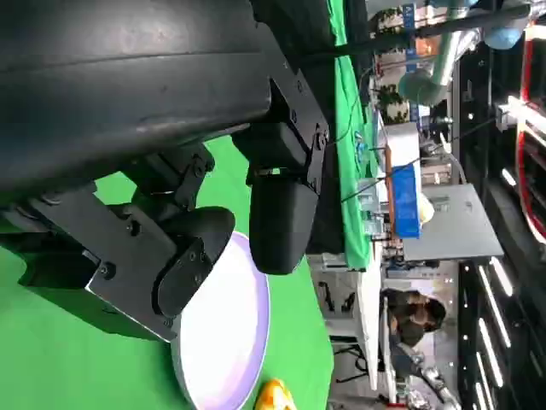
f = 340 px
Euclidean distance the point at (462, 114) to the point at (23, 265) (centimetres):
536.9
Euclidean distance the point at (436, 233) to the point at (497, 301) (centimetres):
394.8
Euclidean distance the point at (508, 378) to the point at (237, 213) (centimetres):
545.6
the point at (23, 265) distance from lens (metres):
0.195
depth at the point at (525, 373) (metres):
4.320
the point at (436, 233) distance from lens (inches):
55.9
